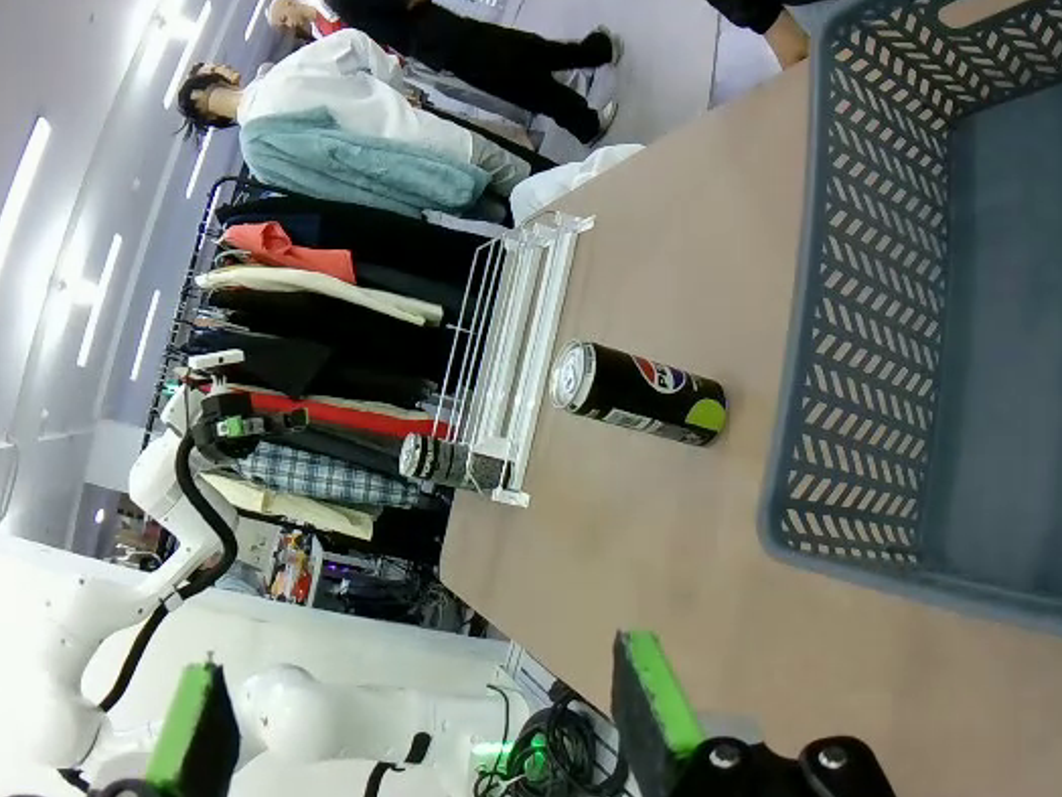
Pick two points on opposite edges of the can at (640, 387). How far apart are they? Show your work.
Physical size ≈ 5.2 cm
Edge pixels: (630, 427), (648, 360)
Size in pixels = √((648 - 630)² + (427 - 360)²) = 69 px
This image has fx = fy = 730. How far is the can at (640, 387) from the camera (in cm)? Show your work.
Distance = focal length × physical size / size in pixels = 730 × 5.2 / 69 = 55.0 cm
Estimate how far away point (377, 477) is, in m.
1.675
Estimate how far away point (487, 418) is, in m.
1.059
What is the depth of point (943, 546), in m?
0.335
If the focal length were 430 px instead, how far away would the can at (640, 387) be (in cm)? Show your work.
Distance = focal length × physical size / size in pixels = 430 × 5.2 / 69 = 32.4 cm
